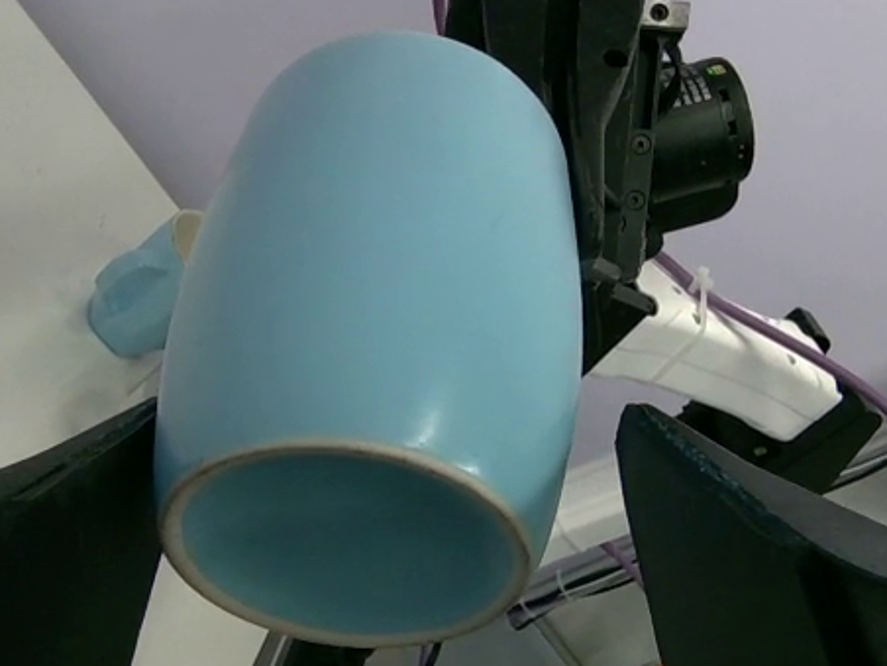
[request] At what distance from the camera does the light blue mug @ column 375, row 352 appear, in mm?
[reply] About 104 millimeters.
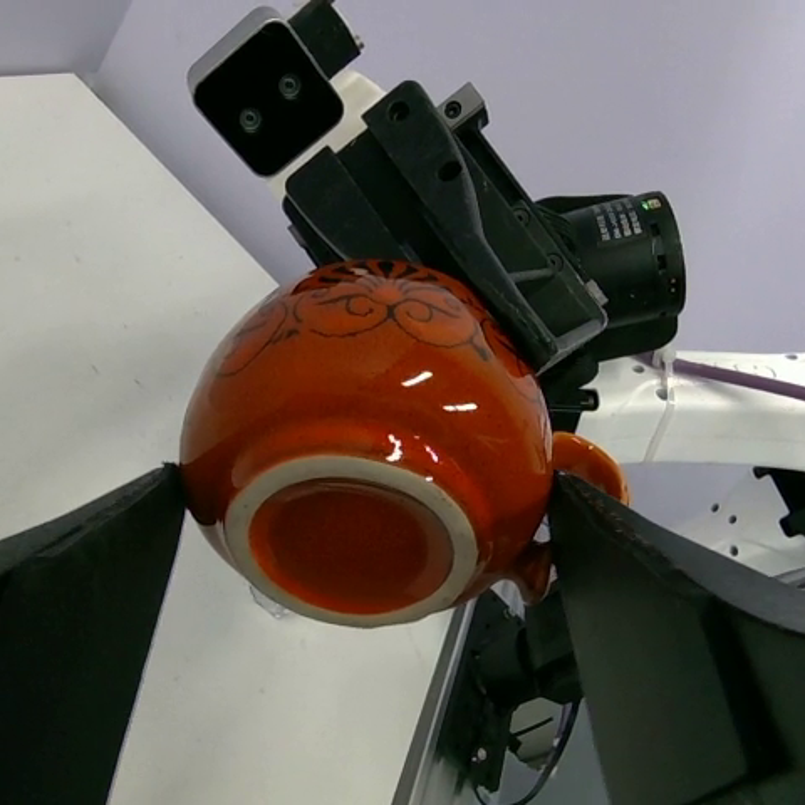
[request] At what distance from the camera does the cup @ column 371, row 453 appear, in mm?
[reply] About 114 millimeters.
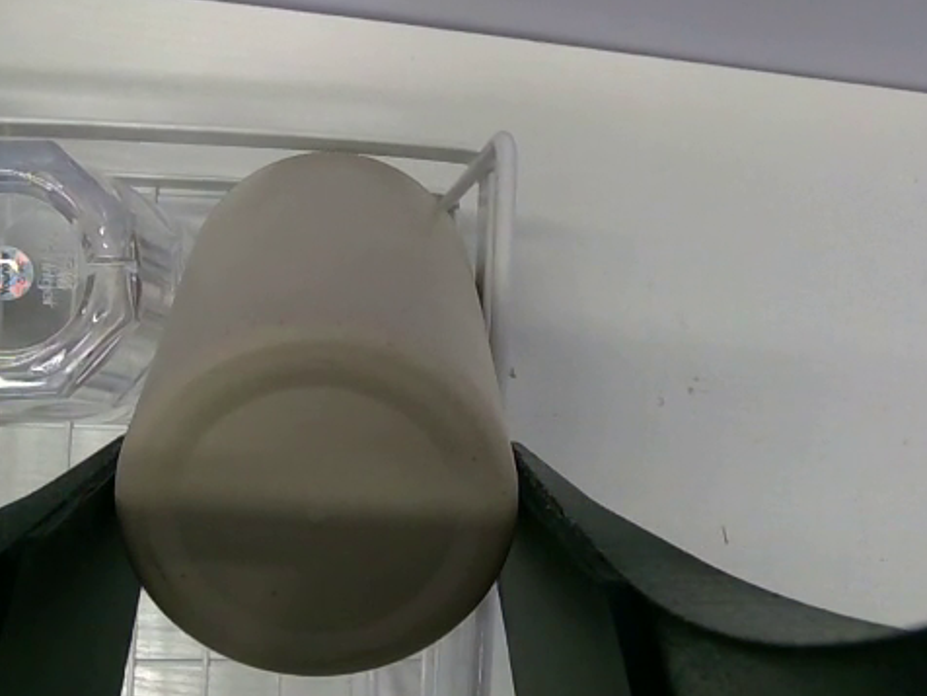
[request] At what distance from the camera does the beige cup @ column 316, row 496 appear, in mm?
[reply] About 111 millimeters.
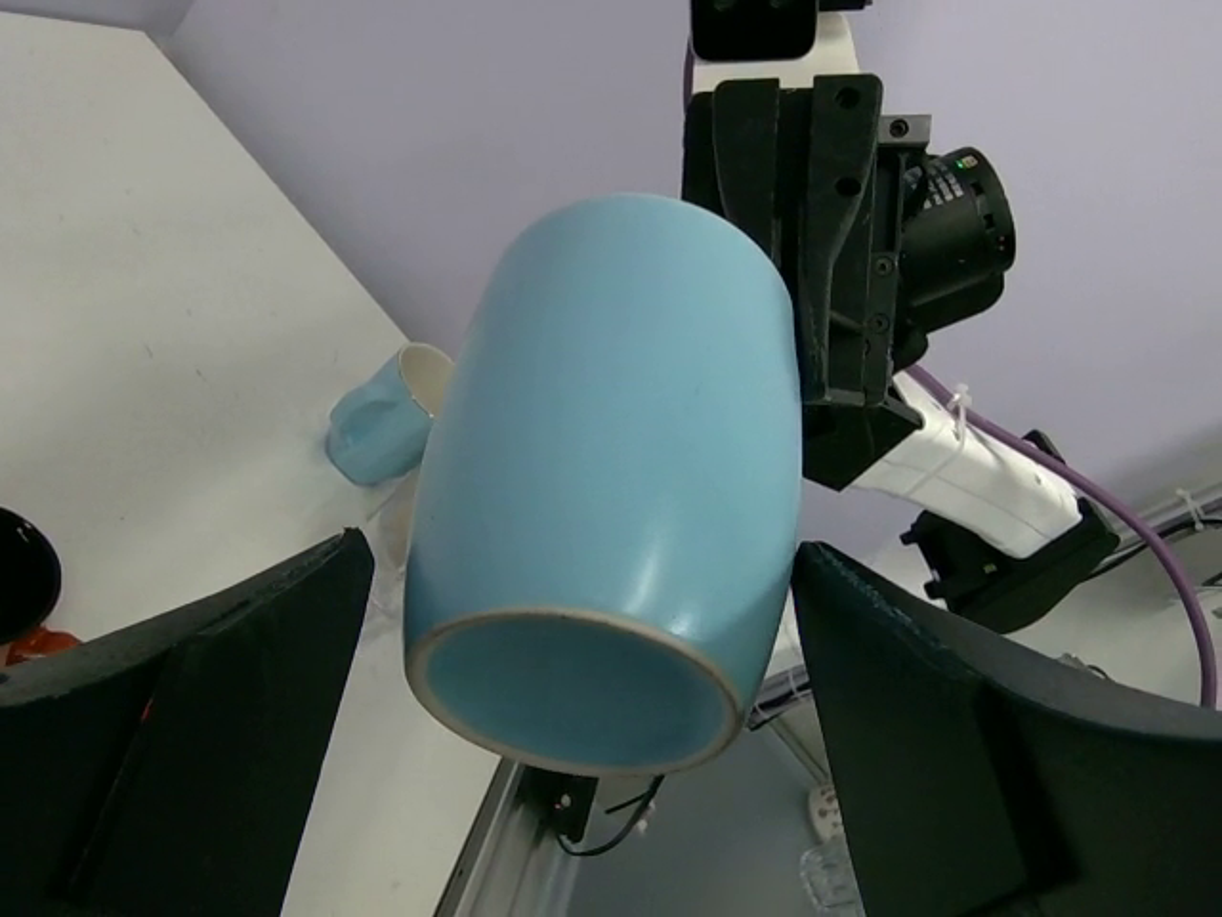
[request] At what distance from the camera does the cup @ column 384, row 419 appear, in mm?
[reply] About 576 millimeters.
